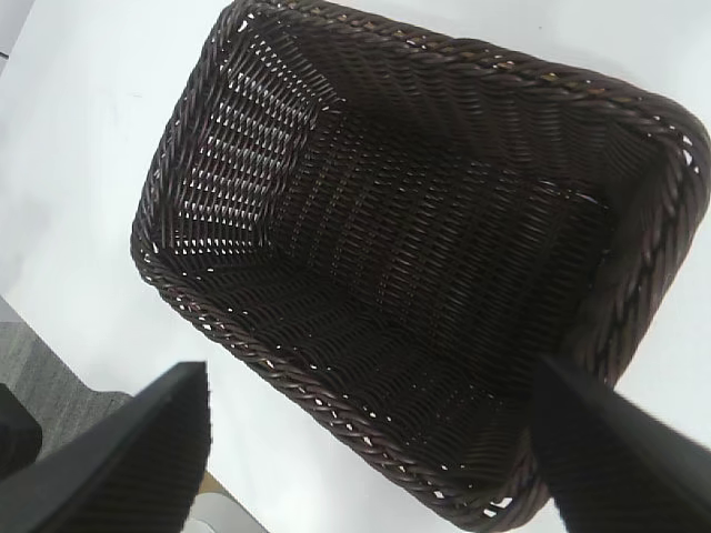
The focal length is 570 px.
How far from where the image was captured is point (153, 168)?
36.3cm

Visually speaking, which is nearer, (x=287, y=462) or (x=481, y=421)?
(x=481, y=421)

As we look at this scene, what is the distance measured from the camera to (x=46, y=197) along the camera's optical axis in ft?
1.872

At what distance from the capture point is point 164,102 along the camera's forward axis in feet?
1.722

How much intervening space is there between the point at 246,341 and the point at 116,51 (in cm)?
40.8

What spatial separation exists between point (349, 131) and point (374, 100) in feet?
0.139

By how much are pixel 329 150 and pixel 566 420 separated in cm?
33.2

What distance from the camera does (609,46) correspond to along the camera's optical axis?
0.347 meters

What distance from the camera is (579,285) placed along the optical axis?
0.316 metres

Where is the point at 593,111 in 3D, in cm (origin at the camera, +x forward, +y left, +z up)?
(23.6, -9.6, 5.9)

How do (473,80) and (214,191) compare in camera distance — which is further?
(214,191)

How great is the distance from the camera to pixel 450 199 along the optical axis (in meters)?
0.360

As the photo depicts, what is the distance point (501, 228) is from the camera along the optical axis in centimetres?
34.1

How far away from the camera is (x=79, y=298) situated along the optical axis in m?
0.519

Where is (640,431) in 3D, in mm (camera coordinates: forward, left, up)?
(84, -41, -26)

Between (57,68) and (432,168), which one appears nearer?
(432,168)

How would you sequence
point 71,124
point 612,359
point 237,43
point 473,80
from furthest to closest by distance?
point 71,124 > point 237,43 > point 473,80 > point 612,359

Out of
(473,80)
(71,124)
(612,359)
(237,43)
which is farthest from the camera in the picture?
(71,124)

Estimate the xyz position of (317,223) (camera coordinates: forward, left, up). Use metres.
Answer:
(0.402, 0.030, 0.022)

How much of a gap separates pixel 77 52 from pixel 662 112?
22.90 inches

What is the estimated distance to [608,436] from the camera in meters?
0.085

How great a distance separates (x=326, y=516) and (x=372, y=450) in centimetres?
14.0

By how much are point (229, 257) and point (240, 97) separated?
107mm
